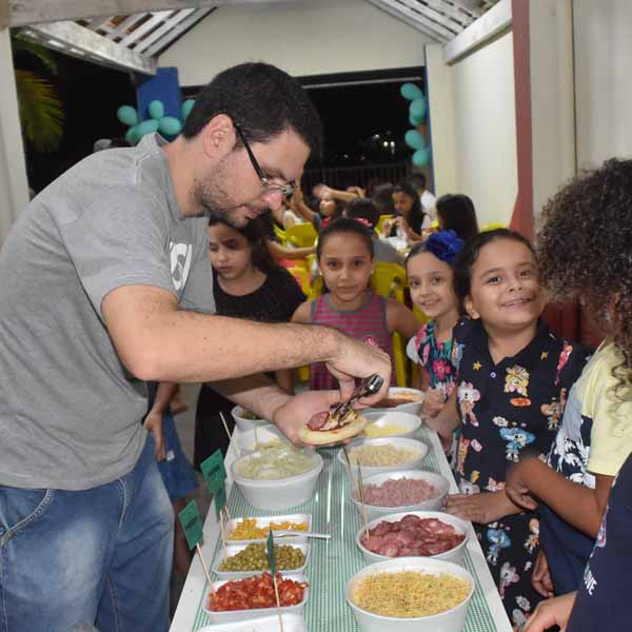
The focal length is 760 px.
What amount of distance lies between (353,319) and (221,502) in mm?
1528

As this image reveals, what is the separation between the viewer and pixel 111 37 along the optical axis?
9.13 m

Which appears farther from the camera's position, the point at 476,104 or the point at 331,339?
the point at 476,104

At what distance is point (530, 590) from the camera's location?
1.98 meters

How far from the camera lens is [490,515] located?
6.02 ft

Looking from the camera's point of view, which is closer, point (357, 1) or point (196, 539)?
point (196, 539)

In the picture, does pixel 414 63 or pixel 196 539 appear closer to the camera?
pixel 196 539

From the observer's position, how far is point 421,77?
1065 centimetres

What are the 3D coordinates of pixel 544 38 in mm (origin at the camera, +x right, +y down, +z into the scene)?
(1125, -1369, 3760)

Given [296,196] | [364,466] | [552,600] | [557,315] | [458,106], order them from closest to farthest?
[552,600], [364,466], [557,315], [296,196], [458,106]

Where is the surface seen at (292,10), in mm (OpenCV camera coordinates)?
(-315, -4063, 10117)

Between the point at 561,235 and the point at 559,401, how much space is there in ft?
2.86

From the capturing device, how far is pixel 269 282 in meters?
3.16

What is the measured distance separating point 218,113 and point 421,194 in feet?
22.2

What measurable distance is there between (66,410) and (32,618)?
42cm

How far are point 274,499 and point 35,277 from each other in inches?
30.6

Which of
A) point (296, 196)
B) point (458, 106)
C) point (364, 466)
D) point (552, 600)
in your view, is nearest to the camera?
point (552, 600)

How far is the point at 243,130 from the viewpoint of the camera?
1.51 m

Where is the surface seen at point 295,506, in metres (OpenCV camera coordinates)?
(-0.05, 0.47, 1.87)

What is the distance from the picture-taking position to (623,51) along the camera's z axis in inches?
118

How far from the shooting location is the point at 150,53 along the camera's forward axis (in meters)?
10.1

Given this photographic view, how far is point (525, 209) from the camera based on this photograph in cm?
419

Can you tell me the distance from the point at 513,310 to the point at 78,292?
118 cm
